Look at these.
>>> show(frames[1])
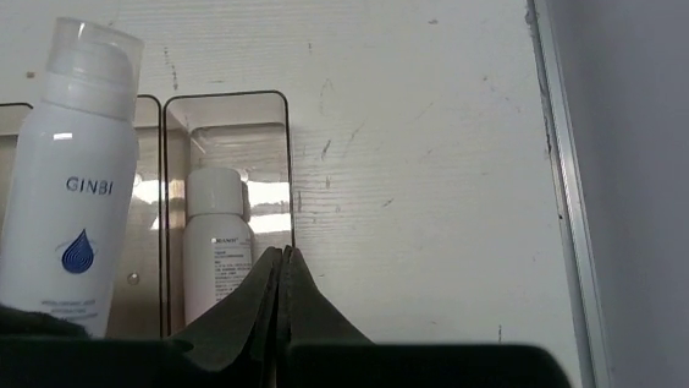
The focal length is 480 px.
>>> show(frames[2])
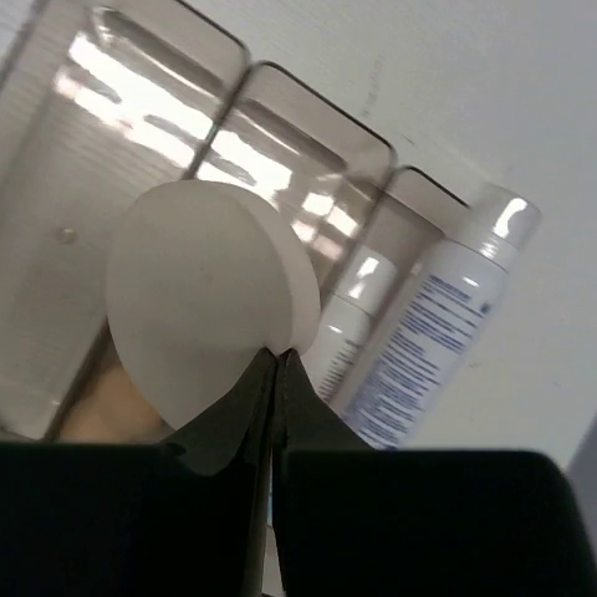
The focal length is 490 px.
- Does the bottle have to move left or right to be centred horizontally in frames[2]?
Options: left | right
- left
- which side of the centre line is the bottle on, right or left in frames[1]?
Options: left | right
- left
